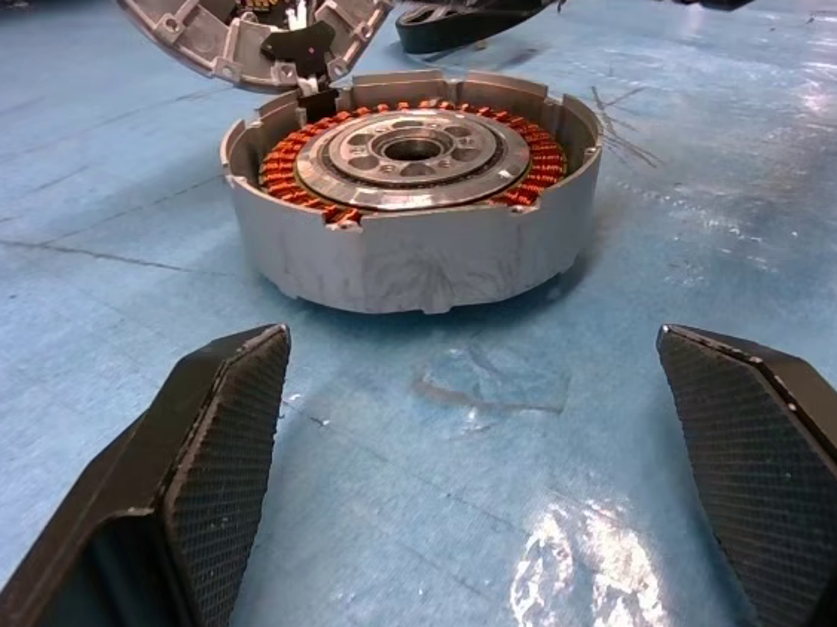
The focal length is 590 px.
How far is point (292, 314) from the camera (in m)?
0.143
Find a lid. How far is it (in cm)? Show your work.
Position in the image: (262, 14)
Edges: (130, 15), (385, 15)
Size in pixels = 385 - 130 = 255 px
True size ~ 7.4 cm
Depth = focal length * true size / size in pixels = 590 * 7.4 / 255 = 17.1 cm
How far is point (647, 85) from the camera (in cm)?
26.5
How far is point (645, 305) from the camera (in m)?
0.142
